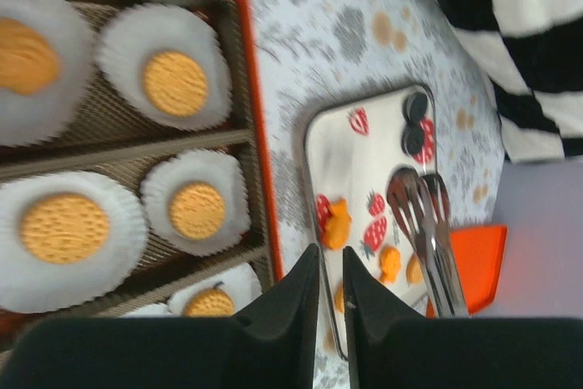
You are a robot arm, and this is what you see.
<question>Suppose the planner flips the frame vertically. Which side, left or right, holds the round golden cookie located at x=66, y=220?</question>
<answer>left</answer>
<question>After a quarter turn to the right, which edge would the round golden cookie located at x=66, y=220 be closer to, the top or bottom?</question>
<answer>top</answer>
